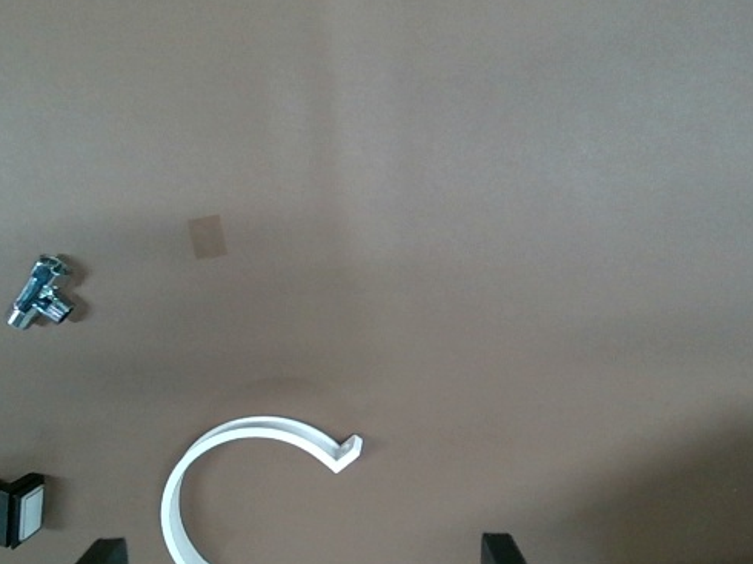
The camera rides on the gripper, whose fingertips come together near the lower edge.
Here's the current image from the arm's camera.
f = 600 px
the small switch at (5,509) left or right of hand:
Left
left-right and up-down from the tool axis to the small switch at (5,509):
0.252 m left, 0.107 m down
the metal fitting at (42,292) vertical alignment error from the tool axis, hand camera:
0.060 m up
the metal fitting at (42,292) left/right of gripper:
Left
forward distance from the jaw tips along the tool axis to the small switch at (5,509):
0.281 m
